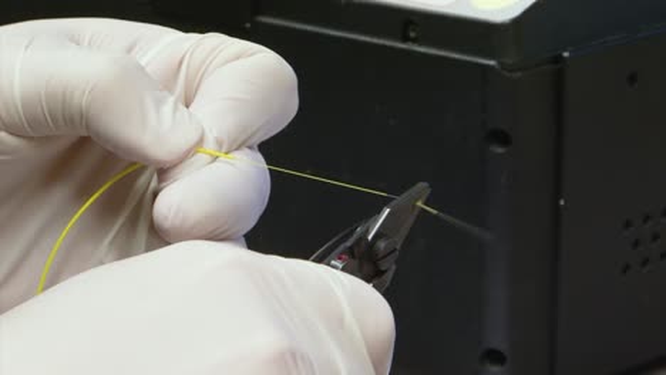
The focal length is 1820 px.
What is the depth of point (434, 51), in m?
0.437
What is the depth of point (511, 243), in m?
0.438
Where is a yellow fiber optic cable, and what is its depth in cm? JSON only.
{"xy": [246, 161], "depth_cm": 36.7}
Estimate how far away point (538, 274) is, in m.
0.446
